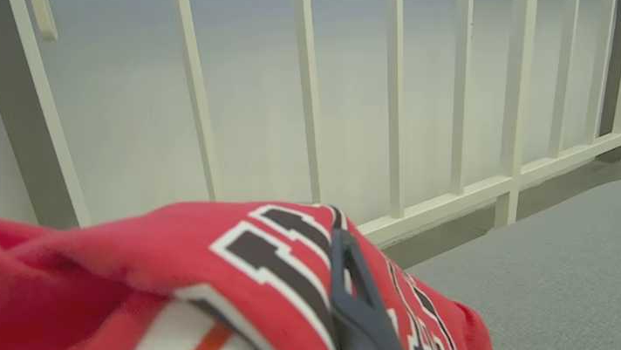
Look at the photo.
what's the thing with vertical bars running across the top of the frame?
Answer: a white railing
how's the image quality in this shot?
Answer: The image is a bit soft and low-detail, with fairly even lighting.
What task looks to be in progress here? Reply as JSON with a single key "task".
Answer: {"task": "handling a piece of red fabric with a gripper"}
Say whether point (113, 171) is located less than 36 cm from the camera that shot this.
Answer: Nope.
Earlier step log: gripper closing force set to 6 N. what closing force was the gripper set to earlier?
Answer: The gripper closing force was set to 6 N.
